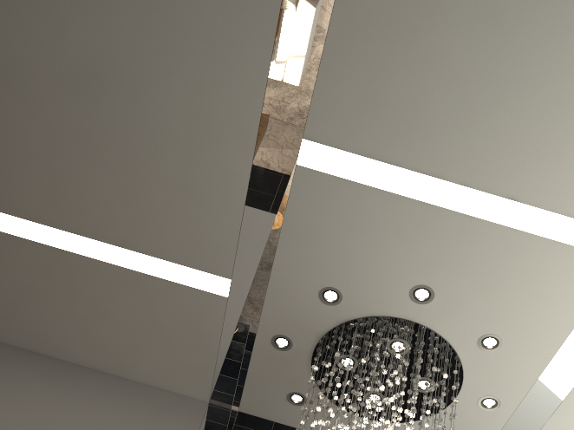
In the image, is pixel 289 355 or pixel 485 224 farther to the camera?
pixel 289 355

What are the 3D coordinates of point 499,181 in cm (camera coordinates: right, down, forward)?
(139, -20, 515)

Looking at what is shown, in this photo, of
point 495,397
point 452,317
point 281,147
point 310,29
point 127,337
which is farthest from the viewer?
point 127,337

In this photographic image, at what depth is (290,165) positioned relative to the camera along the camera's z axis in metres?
5.41

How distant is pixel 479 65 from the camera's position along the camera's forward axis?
4778 mm

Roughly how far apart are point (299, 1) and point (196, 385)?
3.62 m

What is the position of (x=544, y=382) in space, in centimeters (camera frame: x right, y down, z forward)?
(213, 134, 605)

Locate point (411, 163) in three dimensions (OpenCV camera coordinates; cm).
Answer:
(82, -32, 521)

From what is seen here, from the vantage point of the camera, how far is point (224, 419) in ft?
22.8

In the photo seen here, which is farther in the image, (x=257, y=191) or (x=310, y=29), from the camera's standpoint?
(x=257, y=191)

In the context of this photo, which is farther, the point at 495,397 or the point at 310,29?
the point at 495,397

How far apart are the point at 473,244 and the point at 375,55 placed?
1490 mm

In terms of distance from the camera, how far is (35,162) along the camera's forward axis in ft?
19.2

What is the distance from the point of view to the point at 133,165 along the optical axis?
568cm

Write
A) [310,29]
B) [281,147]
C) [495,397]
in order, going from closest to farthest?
[310,29]
[281,147]
[495,397]

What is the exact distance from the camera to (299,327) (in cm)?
626

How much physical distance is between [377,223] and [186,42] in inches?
68.1

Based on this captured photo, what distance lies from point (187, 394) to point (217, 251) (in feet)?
5.97

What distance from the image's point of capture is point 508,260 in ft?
17.9

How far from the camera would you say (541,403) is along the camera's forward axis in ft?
20.3

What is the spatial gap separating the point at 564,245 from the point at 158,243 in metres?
3.01

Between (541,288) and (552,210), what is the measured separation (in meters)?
0.66

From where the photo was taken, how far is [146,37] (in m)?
5.12
